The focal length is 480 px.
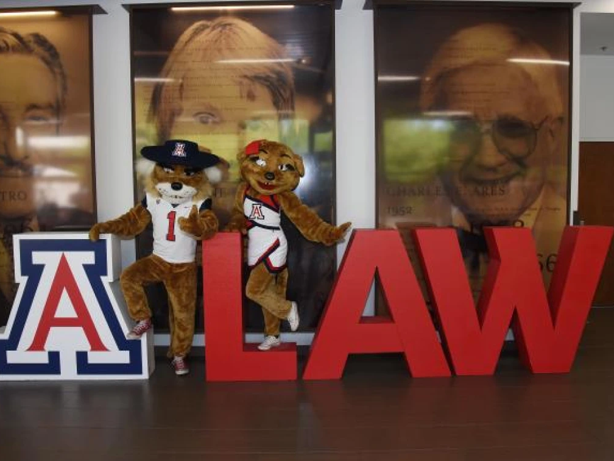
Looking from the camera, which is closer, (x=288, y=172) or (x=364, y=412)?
(x=364, y=412)

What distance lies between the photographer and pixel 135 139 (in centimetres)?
306

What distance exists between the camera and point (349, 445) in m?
1.98

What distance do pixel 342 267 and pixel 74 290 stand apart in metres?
1.53

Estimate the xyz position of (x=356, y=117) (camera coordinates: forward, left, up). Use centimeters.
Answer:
(313, -32, 74)

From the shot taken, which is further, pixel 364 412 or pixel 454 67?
pixel 454 67

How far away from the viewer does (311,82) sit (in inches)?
119

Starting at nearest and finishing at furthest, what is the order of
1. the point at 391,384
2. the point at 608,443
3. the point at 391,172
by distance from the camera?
the point at 608,443 → the point at 391,384 → the point at 391,172

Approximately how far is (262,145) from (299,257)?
0.79 metres

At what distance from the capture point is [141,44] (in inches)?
119

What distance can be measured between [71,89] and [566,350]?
3430 millimetres

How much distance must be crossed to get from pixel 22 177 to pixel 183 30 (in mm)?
1428

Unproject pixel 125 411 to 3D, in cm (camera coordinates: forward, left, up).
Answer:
(231, 89, -88)

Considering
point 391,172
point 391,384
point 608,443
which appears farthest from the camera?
point 391,172

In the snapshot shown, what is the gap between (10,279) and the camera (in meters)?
3.15

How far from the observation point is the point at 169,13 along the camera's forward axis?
3.02 m

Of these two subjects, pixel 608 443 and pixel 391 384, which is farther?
pixel 391 384

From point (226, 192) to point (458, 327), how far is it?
163 cm

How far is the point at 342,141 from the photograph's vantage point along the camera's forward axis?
3.13 m

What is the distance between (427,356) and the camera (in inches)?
107

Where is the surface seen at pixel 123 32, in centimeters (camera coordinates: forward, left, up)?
(310, 120, 130)

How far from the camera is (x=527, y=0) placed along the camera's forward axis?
3.14m

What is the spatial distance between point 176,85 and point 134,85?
27 centimetres
